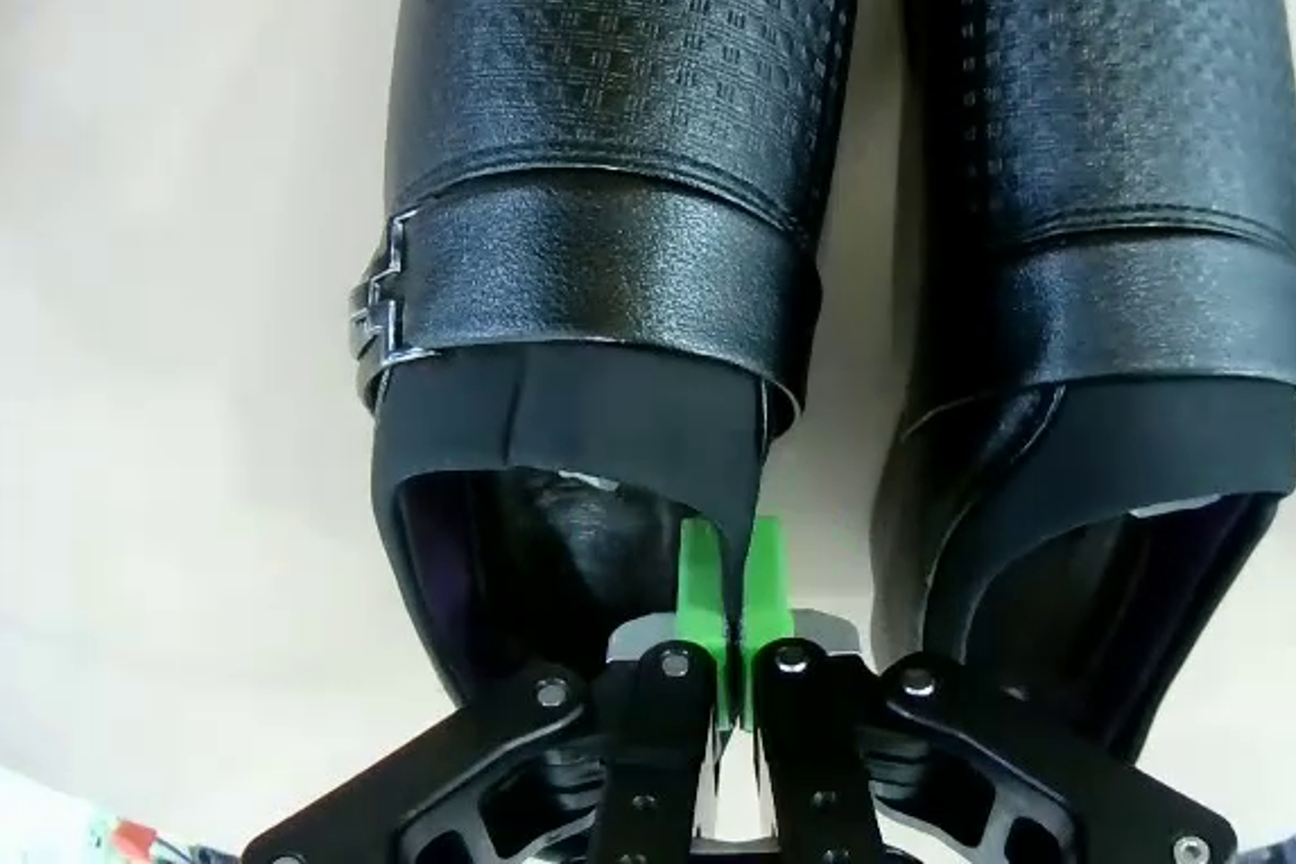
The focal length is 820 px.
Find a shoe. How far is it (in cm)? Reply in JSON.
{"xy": [584, 304], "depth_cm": 10.3}
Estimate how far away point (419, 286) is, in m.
0.11
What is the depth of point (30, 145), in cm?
17.2
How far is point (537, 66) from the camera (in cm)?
10.6
